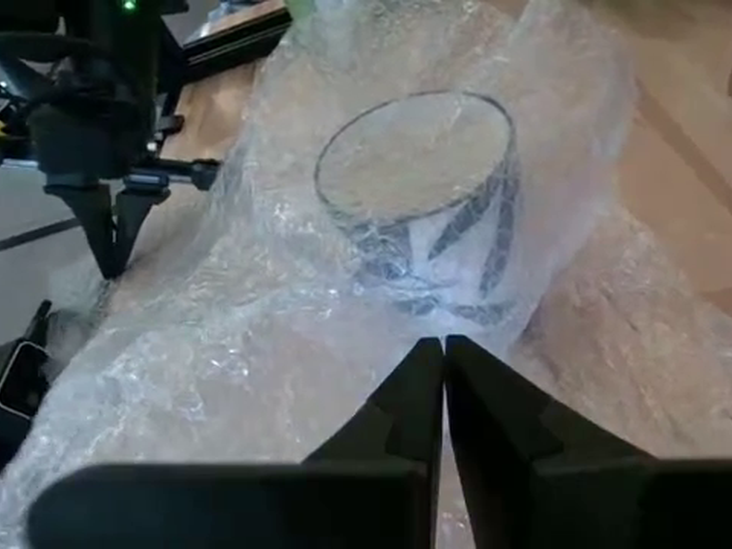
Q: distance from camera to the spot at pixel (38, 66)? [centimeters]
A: 33.4 centimeters.
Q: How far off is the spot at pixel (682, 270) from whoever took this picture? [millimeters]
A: 243 millimeters.
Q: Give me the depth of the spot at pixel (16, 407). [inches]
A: 11.3 inches.
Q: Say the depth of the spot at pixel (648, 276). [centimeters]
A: 24.8 centimeters.
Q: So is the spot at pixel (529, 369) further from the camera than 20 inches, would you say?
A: No.
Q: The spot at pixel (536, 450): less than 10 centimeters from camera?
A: Yes.
